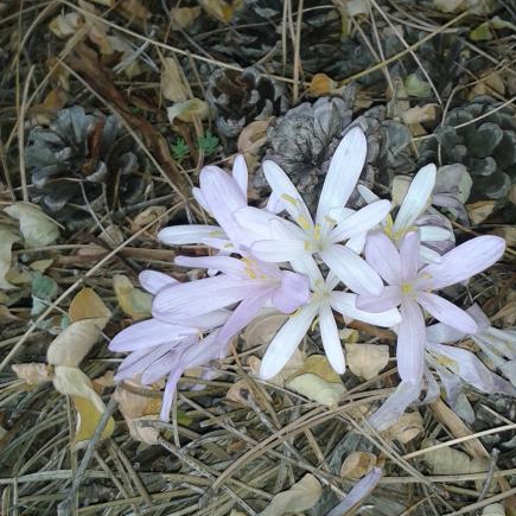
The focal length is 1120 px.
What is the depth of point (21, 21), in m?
0.584
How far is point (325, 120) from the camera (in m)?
0.474
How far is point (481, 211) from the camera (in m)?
0.487
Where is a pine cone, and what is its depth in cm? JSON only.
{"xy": [322, 140], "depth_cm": 47.2}
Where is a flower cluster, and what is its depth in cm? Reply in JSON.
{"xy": [327, 284], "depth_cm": 40.4}
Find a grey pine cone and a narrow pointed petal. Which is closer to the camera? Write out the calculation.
Grey pine cone: pixel (83, 166), depth: about 51.2 cm
Narrow pointed petal: pixel (343, 173), depth: about 41.1 cm
Compare the depths: 41.1 < 51.2
Answer: narrow pointed petal
